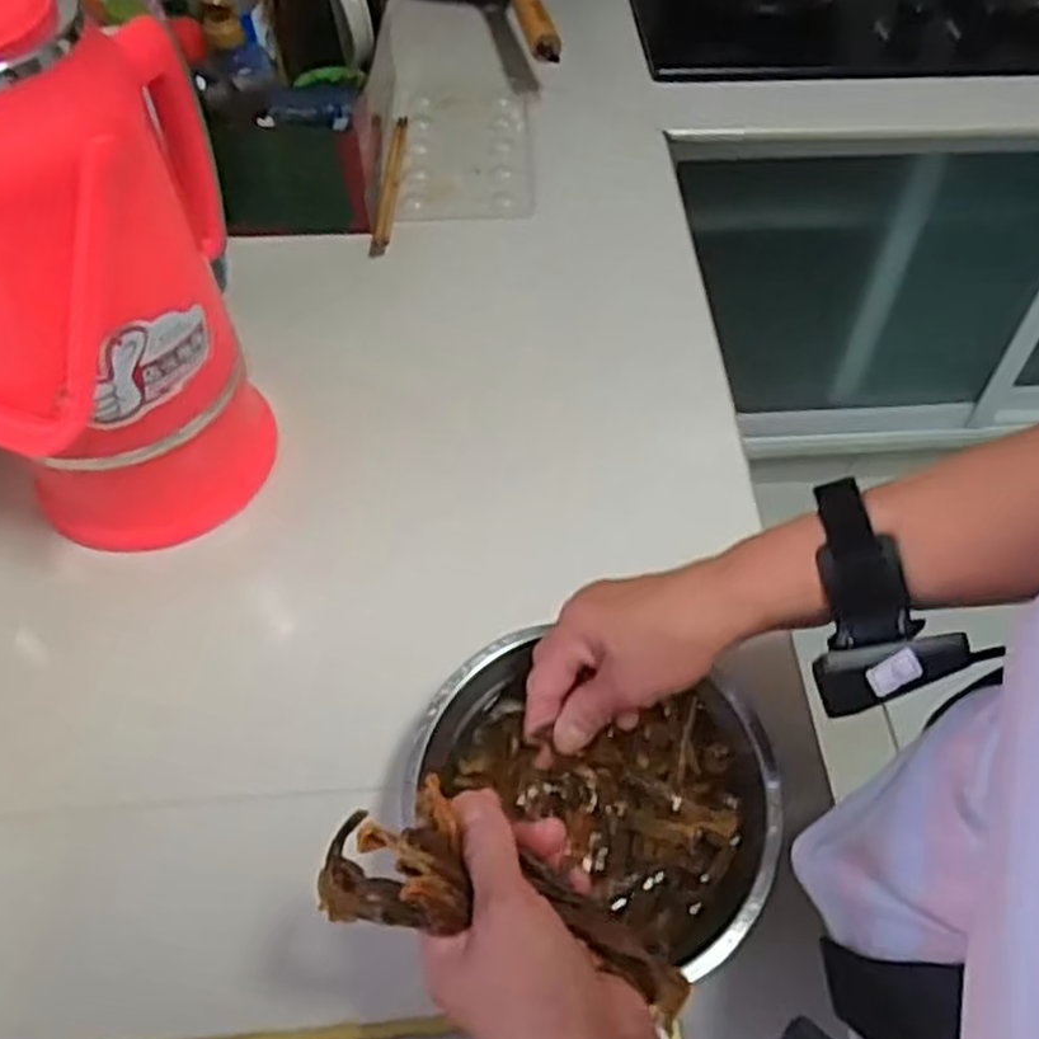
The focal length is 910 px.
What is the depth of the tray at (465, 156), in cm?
90.5
